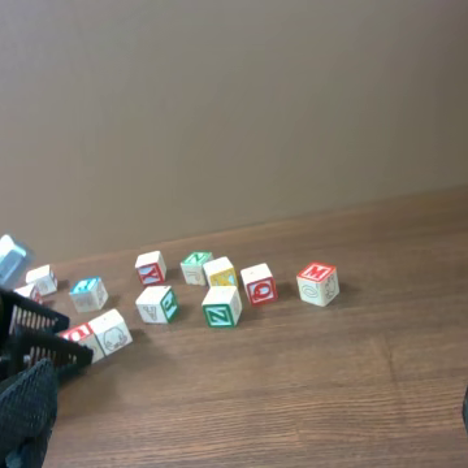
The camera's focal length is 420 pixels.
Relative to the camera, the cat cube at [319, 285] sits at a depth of 16 inches.
